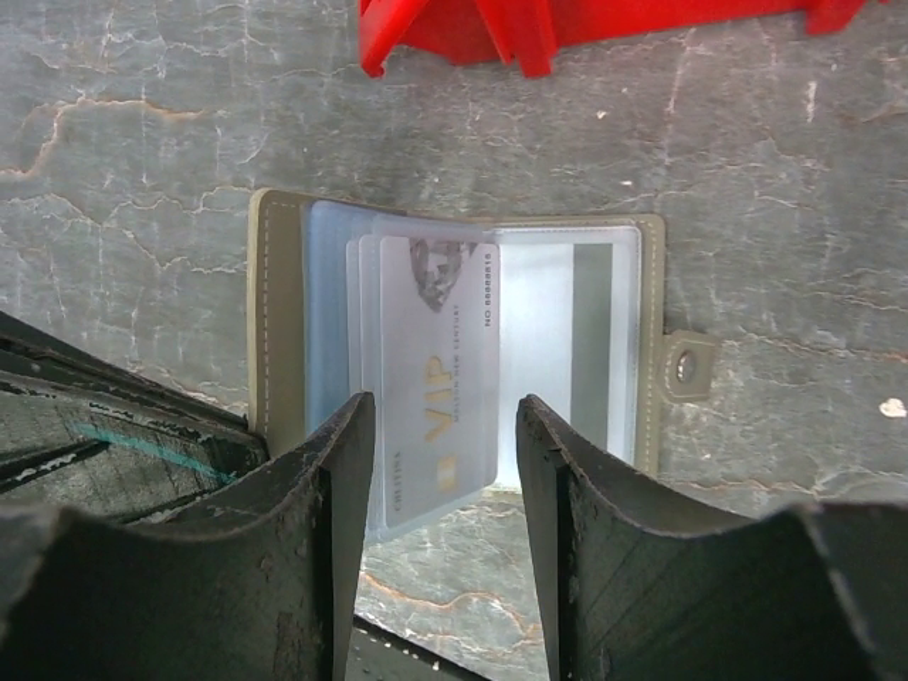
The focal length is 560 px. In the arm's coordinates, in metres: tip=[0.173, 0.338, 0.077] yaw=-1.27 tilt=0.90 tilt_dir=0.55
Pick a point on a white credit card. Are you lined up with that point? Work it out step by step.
White credit card: at (440, 284)
Going straight down, the gripper lands at: (484, 388)
Error right in the image: about -0.008 m
Error up in the image: about 0.035 m
Image right, in the arm's axes = (cos(yaw), sin(yaw)) = (cos(-1.27), sin(-1.27)) = (0.296, -0.955)
Image up, in the arm's axes = (-sin(yaw), cos(yaw)) = (0.955, 0.296)
Move = error right * image right + error up * image up = -0.008 * (0.296, -0.955) + 0.035 * (0.955, 0.296) = (0.031, 0.018) m
Target = tip + move = (0.173, 0.338) + (0.031, 0.018) = (0.204, 0.356) m
Distance to move = sqrt(0.031^2 + 0.018^2) = 0.036 m
Lined up (within 0.02 m)? 0.036 >= 0.02, so no
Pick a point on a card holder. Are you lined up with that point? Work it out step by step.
Card holder: at (355, 287)
Going straight down, the gripper lands at: (484, 388)
Error right in the image: about -0.021 m
Error up in the image: about 0.033 m
Image right, in the arm's axes = (cos(yaw), sin(yaw)) = (cos(-1.27), sin(-1.27)) = (0.296, -0.955)
Image up, in the arm's axes = (-sin(yaw), cos(yaw)) = (0.955, 0.296)
Move = error right * image right + error up * image up = -0.021 * (0.296, -0.955) + 0.033 * (0.955, 0.296) = (0.025, 0.030) m
Target = tip + move = (0.173, 0.338) + (0.025, 0.030) = (0.198, 0.368) m
Distance to move = sqrt(0.025^2 + 0.030^2) = 0.039 m
Lined up (within 0.02 m)? 0.039 >= 0.02, so no
